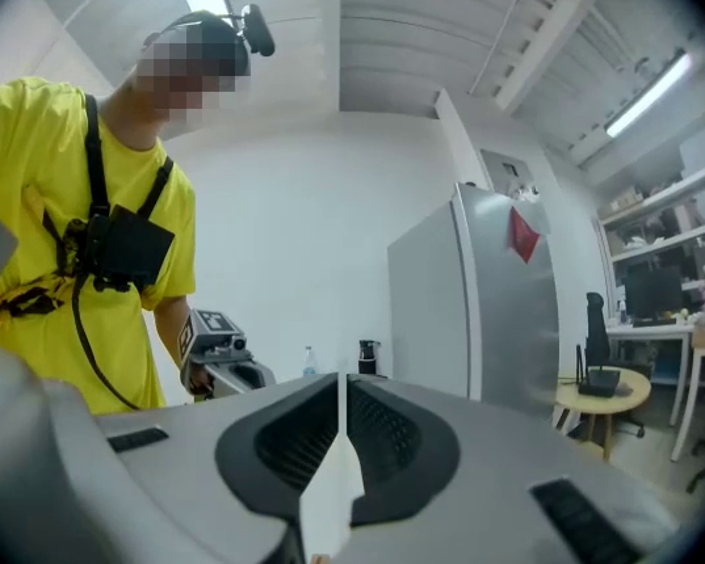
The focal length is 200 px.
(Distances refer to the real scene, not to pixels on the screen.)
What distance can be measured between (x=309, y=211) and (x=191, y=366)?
1.07 m

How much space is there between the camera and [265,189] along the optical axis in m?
1.15

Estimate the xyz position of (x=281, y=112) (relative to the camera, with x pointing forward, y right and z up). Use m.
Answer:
(1.288, -0.579, 1.425)

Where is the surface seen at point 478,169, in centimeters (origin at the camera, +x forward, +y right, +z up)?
(106.2, 82.0, 71.7)

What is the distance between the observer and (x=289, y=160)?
1.20 meters

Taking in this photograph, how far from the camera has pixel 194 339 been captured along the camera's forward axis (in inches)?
8.67

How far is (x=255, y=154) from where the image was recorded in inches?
47.04

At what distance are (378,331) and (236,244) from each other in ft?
3.18

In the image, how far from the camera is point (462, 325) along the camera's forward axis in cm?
51.7

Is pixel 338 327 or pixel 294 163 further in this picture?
pixel 294 163

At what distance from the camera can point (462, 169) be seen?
1228 millimetres

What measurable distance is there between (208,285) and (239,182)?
71.7 cm

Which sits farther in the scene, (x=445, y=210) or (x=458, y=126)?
(x=458, y=126)

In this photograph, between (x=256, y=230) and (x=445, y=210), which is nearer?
(x=445, y=210)

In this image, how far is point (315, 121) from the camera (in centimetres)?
128.2

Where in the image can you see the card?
(332, 496)

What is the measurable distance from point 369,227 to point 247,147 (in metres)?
1.12

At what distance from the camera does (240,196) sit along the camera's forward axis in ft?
3.70
